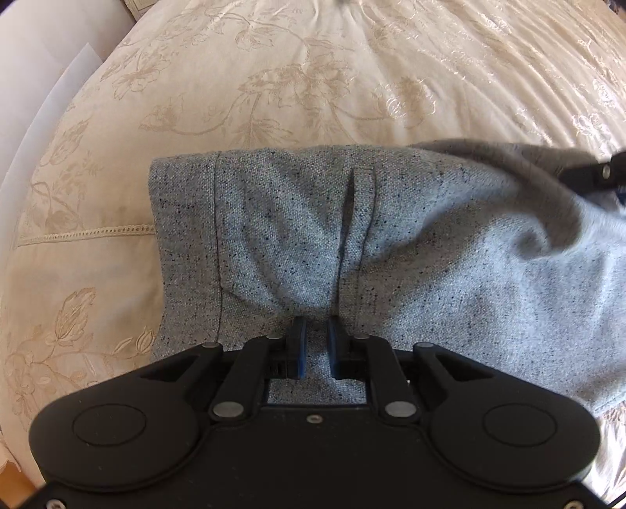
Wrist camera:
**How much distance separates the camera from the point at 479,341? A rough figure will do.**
approx. 0.14 metres

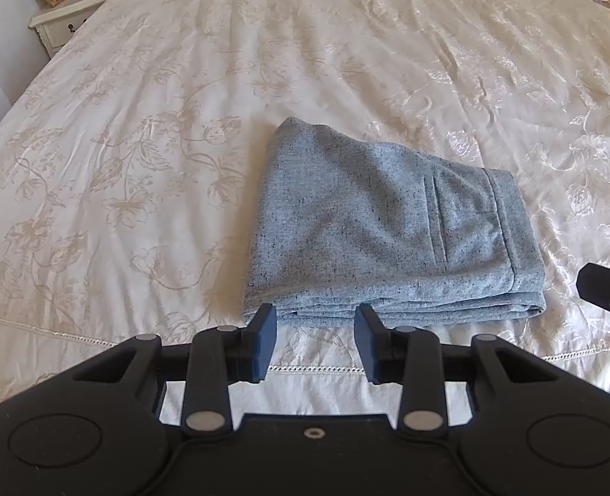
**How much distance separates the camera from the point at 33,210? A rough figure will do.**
approx. 0.42 metres

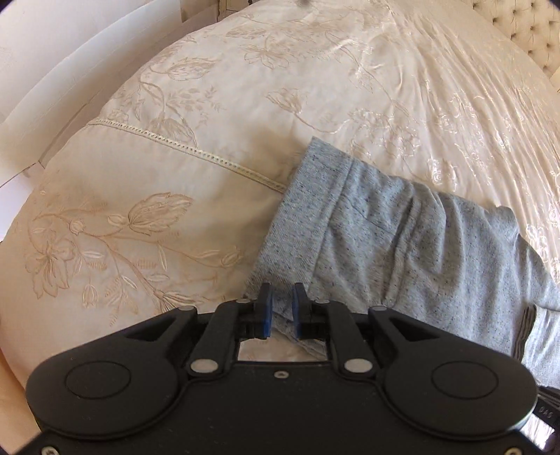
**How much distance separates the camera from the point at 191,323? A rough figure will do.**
approx. 0.09 metres

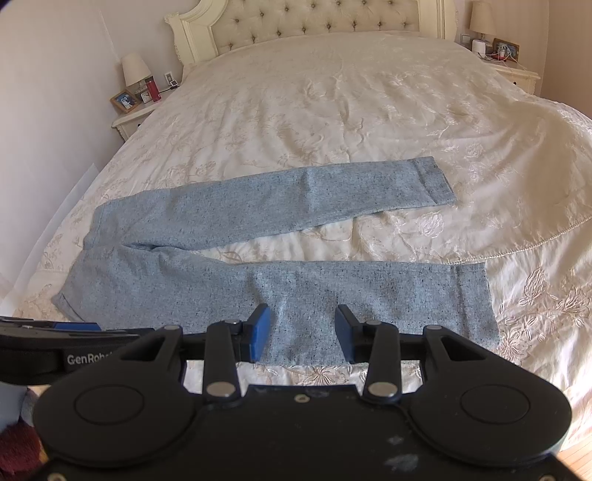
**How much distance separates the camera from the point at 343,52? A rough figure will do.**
approx. 1.12 metres

